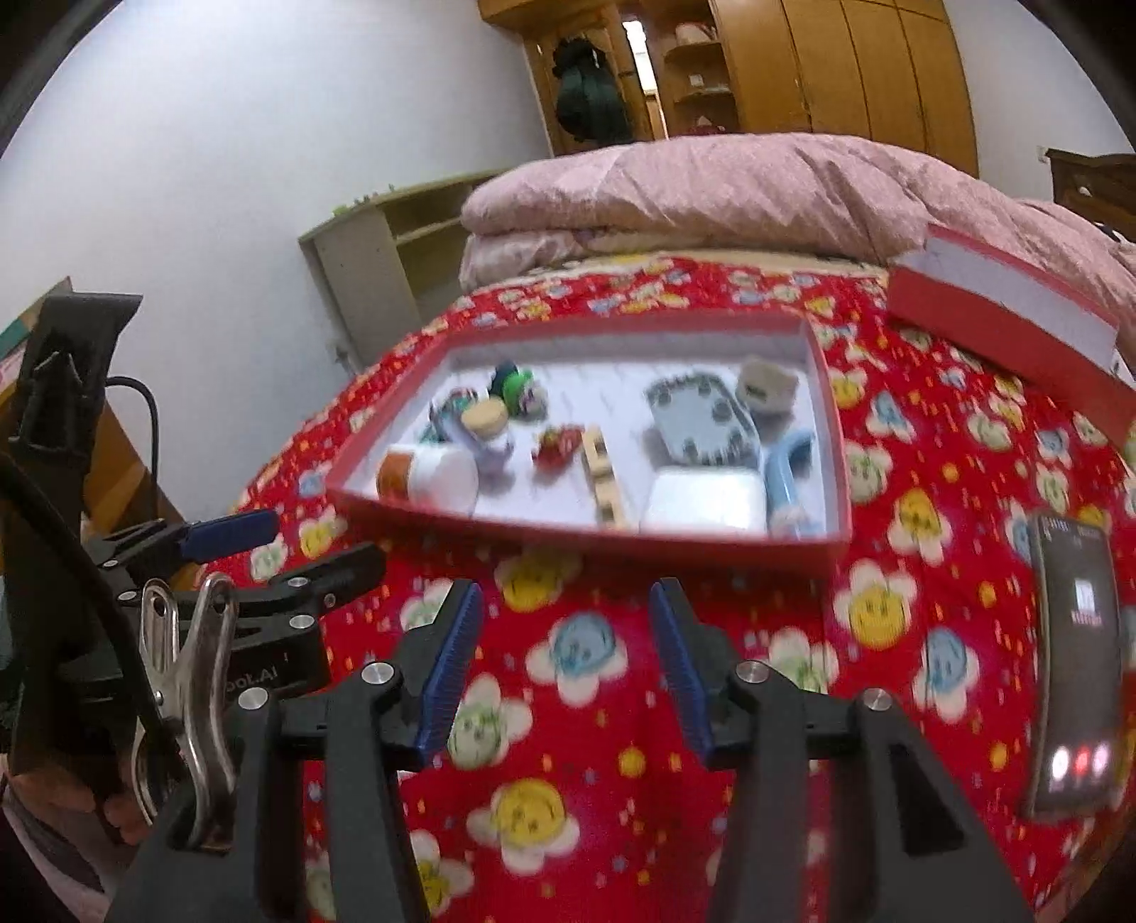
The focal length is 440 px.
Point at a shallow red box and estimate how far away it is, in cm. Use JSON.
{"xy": [569, 537], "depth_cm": 17.8}
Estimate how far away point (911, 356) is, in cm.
23.4
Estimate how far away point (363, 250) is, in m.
1.17
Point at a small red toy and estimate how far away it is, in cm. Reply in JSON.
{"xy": [558, 444], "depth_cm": 23.5}
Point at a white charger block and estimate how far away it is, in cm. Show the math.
Location: (703, 501)
Endpoints: (648, 498), (765, 503)
Apparent size = sqrt((765 - 648)^2 + (503 - 498)^2) = 117 px
Physical size ≈ 5.1 cm
Depth = focal length * physical size / apparent size = 440 * 5.1 / 117 = 19.2 cm
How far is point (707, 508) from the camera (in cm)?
17.5
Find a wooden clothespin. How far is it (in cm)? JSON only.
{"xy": [604, 476], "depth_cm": 21.9}
